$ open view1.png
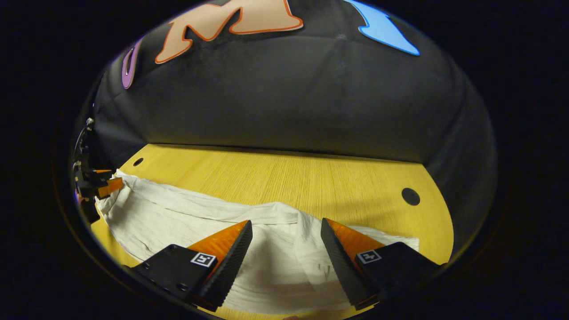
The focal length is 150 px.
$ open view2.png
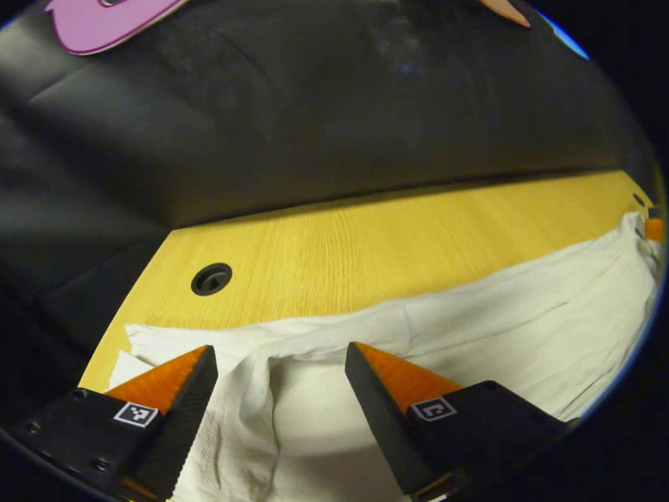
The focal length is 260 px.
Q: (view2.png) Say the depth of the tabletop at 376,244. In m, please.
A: 0.275
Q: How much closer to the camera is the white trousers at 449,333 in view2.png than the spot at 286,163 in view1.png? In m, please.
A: 0.115
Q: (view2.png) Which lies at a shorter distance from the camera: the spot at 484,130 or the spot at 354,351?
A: spot at 354,351
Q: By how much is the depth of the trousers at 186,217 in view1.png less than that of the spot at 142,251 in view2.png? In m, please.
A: 0.165
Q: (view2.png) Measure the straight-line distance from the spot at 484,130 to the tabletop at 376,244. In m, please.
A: 0.211
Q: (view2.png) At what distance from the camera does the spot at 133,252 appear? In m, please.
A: 0.326
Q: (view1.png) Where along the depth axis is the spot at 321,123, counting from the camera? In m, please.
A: 0.233
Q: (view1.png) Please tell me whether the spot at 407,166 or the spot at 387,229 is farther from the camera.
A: spot at 407,166
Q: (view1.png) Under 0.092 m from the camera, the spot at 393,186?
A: no
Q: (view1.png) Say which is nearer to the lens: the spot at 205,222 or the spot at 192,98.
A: spot at 205,222
